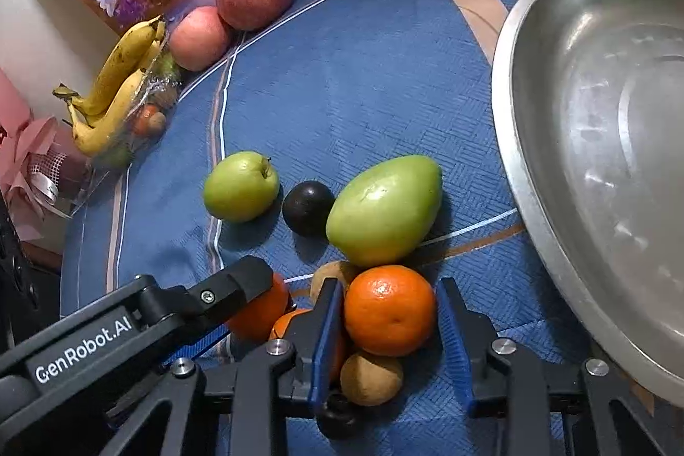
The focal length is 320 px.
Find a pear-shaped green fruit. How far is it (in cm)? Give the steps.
Pixel: (386, 210)
Edge pixels: (345, 255), (432, 160)
Size in the image = √((432 − 345)² + (255 − 160)²) = 129 px
Real size ≈ 5.1 cm
Distance from the camera = focal length × real size / size in the image = 320 × 5.1 / 129 = 12.7 cm
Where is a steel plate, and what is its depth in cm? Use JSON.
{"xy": [649, 101], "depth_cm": 11.3}
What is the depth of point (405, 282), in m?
0.111
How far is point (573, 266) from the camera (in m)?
0.086
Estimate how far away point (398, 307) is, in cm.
10.7
